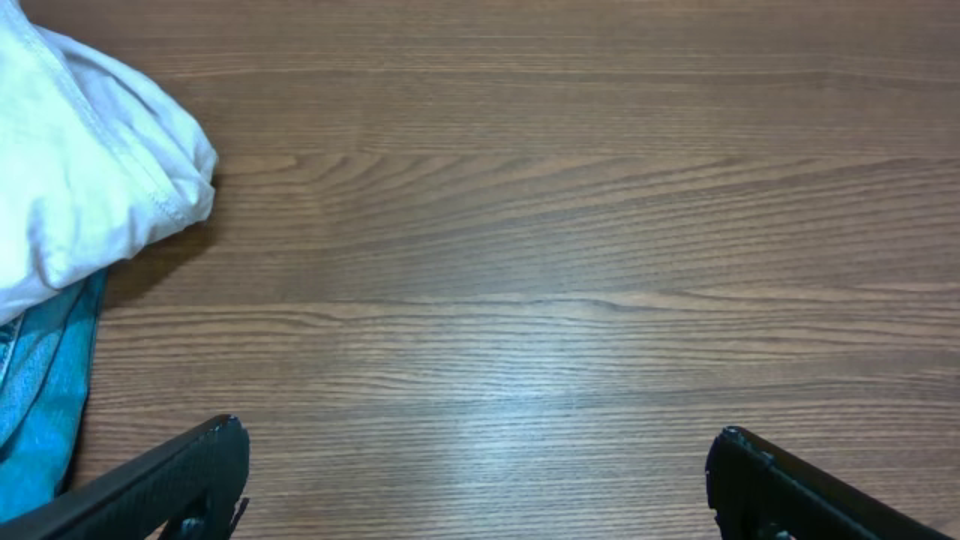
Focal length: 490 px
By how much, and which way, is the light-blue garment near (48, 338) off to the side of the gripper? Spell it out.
Twenty-six centimetres to the left.

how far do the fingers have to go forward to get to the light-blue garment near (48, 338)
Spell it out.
Seventeen centimetres.

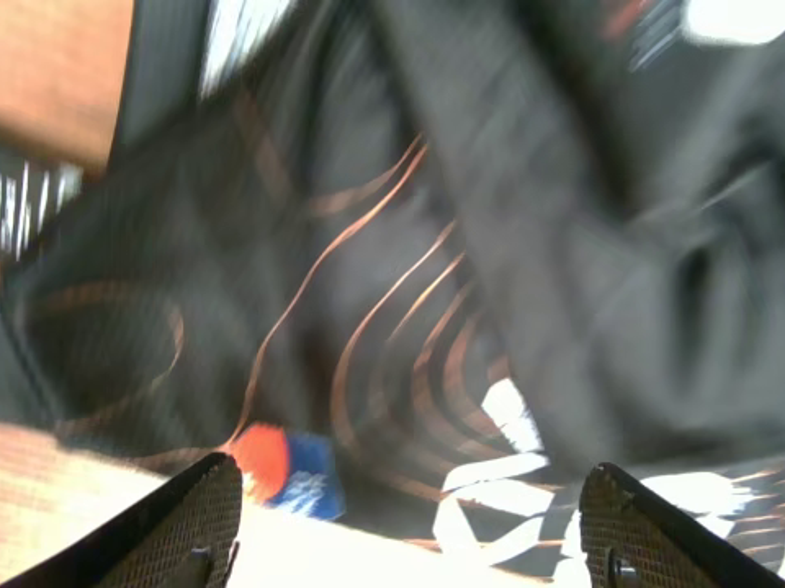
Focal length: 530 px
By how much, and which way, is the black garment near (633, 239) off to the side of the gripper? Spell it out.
Six centimetres to the right.

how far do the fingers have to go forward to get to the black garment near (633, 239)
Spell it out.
Seven centimetres.

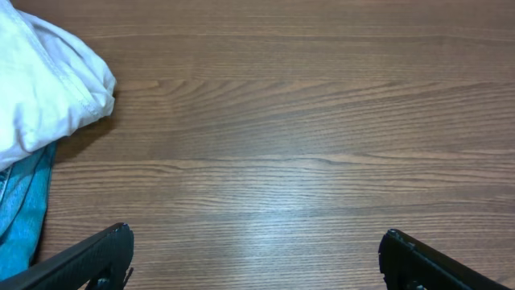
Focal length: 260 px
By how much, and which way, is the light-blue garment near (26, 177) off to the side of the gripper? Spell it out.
Twenty-six centimetres to the left.

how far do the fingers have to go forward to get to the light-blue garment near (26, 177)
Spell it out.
Seventeen centimetres.

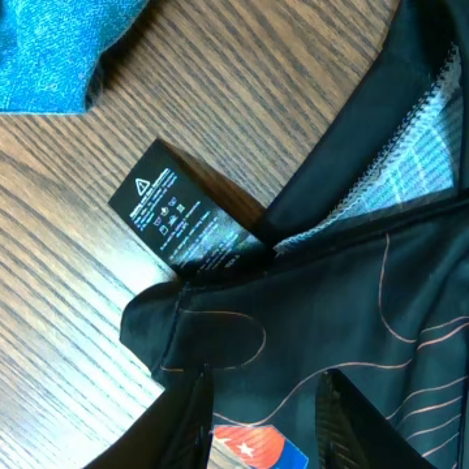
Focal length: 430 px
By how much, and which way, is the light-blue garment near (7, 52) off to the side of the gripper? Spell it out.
Seven centimetres to the left.

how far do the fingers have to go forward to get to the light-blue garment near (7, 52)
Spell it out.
Six centimetres.

